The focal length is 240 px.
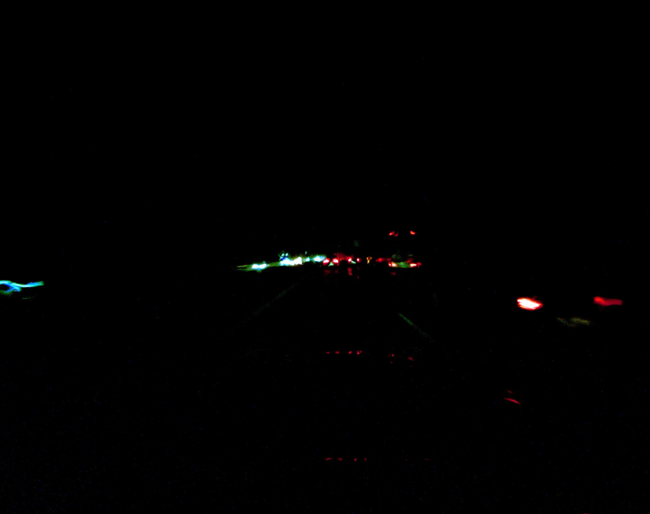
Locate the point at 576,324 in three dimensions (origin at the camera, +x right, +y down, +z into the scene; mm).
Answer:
(2970, 811, 2921)

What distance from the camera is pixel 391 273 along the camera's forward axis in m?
25.0

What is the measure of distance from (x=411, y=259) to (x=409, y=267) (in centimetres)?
80

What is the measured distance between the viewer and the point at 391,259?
25.2 meters

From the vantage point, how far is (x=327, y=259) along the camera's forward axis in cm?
2998

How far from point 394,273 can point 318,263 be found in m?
9.57

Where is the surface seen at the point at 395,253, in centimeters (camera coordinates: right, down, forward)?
(675, -26, 2497)

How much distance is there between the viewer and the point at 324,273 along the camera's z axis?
2981 cm

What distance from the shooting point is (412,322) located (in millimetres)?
5659

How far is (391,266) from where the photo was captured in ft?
82.3

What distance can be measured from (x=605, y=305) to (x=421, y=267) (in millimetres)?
22687

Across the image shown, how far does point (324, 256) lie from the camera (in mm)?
30167

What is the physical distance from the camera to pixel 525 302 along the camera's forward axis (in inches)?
143

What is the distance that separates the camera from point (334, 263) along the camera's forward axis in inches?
1175

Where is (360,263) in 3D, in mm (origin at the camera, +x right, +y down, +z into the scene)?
(4977, 1355, 39549)
